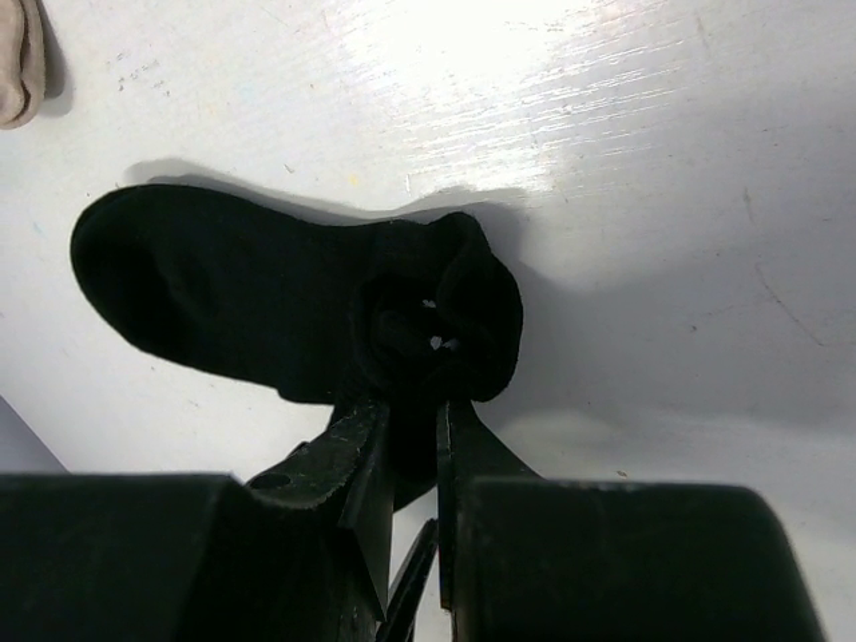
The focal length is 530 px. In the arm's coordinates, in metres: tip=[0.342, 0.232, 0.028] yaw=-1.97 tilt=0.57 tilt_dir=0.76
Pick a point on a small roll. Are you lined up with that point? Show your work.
Small roll: pixel (448, 314)
Where the gripper would land: (453, 345)
Gap right in the picture: about 0.008 m
Gap up in the picture: about 0.025 m
Picture right, in the arm's axes = (cos(yaw), sin(yaw)) = (cos(-1.97), sin(-1.97)) = (-0.389, -0.921)
Picture up, in the arm's axes = (-sin(yaw), cos(yaw)) = (0.921, -0.389)
Move = gap right * picture right + gap up * picture up = 0.008 * (-0.389, -0.921) + 0.025 * (0.921, -0.389) = (0.020, -0.017) m
Target = tip + move = (0.342, 0.232) + (0.020, -0.017) = (0.362, 0.215) m
Distance to move = sqrt(0.020^2 + (-0.017)^2) = 0.026 m
Lined up (within 0.02 m)? 0.026 >= 0.02, so no
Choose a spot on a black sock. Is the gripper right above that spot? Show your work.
Black sock: pixel (229, 286)
Where the gripper would land: (453, 345)
Gap right in the picture: about -0.086 m
Gap up in the picture: about 0.000 m
Picture right, in the arm's axes = (cos(yaw), sin(yaw)) = (cos(-1.97), sin(-1.97)) = (-0.389, -0.921)
Picture up, in the arm's axes = (-sin(yaw), cos(yaw)) = (0.921, -0.389)
Move = gap right * picture right + gap up * picture up = -0.086 * (-0.389, -0.921) + 0.000 * (0.921, -0.389) = (0.033, 0.079) m
Target = tip + move = (0.342, 0.232) + (0.033, 0.079) = (0.375, 0.311) m
Distance to move = sqrt(0.033^2 + 0.079^2) = 0.086 m
Lined up (within 0.02 m)? 0.086 >= 0.02, so no
